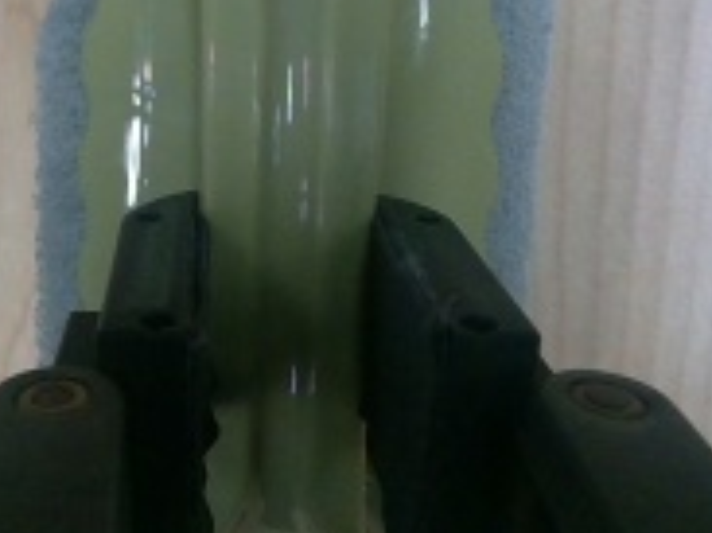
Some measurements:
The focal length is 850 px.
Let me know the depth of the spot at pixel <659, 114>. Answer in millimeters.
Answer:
Around 176 millimeters.
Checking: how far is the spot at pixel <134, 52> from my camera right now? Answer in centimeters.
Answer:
Around 10.8 centimeters.
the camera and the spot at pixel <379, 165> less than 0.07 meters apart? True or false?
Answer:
False.
